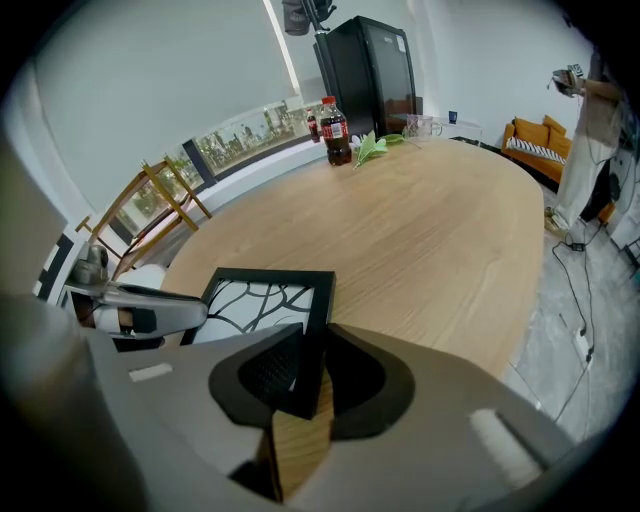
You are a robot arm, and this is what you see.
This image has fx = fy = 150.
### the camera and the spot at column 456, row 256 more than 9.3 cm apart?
Yes.

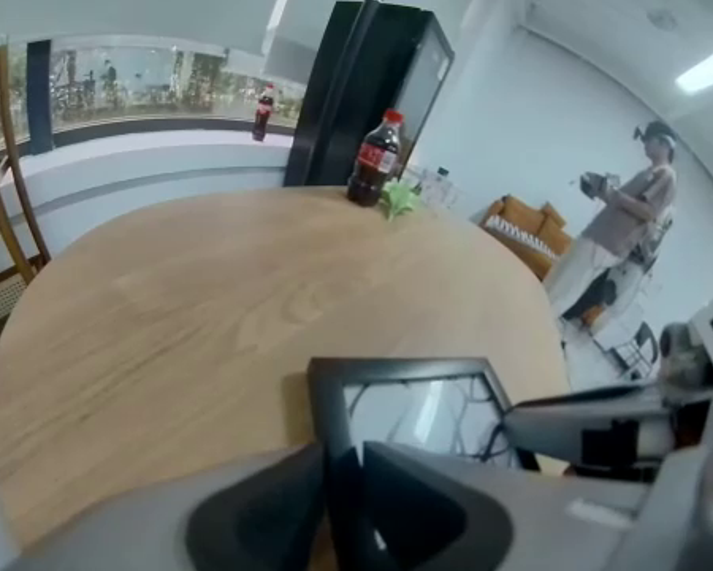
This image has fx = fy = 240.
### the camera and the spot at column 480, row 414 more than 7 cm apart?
Yes.

